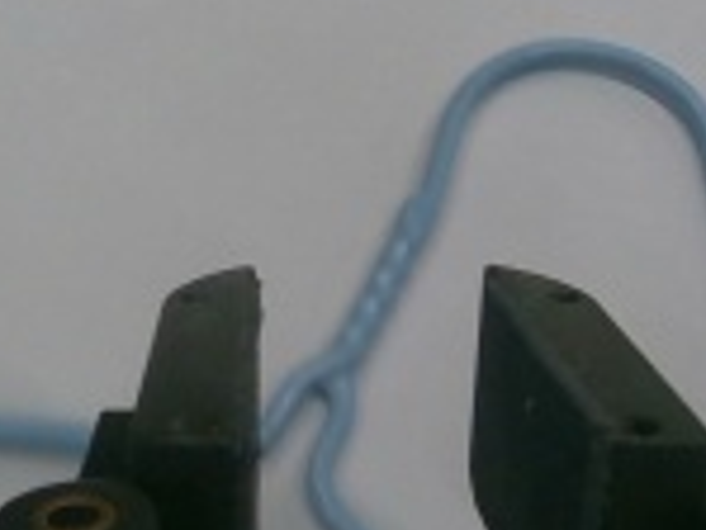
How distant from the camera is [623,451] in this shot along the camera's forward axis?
0.07 metres

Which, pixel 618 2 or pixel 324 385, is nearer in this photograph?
pixel 324 385

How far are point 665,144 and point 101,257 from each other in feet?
0.34

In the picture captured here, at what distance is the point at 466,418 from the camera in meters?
0.16

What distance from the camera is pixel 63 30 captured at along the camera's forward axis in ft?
0.66

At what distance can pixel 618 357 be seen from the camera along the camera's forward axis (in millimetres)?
87

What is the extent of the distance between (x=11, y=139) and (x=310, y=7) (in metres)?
0.06

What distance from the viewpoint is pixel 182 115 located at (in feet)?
0.63

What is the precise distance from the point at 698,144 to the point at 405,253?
2.27 inches

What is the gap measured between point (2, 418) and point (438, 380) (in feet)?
0.23

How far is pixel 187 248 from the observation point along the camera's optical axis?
0.18 m

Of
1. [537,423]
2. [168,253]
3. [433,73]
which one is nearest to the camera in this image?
[537,423]

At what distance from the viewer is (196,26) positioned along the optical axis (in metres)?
0.20

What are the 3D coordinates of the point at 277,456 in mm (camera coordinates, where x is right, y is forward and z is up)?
(-12, 159, -30)

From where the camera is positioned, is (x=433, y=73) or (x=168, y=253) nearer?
(x=168, y=253)

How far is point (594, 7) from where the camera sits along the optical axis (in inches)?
8.10

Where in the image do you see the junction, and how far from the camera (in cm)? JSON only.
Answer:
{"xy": [315, 423], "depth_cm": 16.2}

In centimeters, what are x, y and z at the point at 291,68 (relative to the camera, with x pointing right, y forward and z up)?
(-1.2, 19.7, 3.7)
